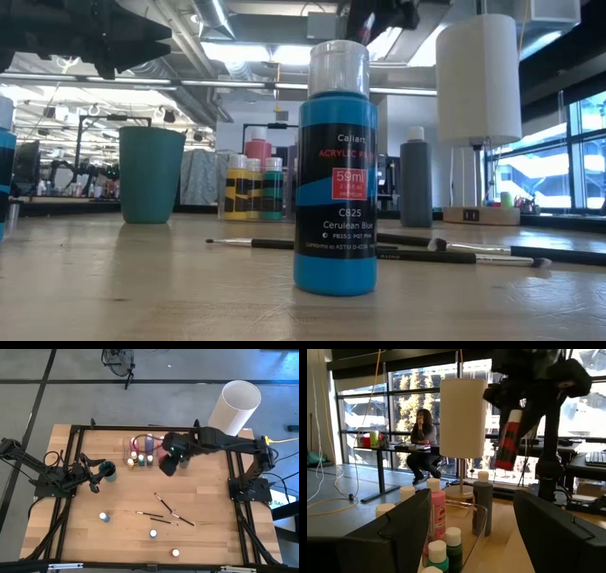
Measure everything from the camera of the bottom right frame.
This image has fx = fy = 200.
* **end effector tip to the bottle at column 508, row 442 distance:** 0.24 meters
